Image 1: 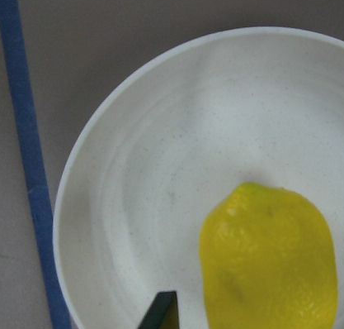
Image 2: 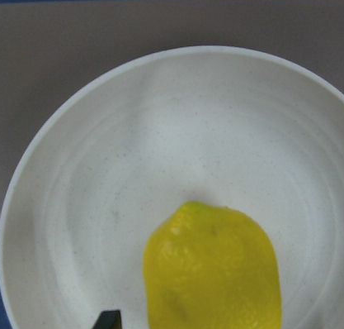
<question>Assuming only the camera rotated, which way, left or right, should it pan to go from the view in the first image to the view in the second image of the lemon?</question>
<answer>Right</answer>
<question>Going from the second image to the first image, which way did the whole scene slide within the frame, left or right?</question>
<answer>Right</answer>
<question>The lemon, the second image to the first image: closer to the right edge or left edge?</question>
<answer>Right edge</answer>
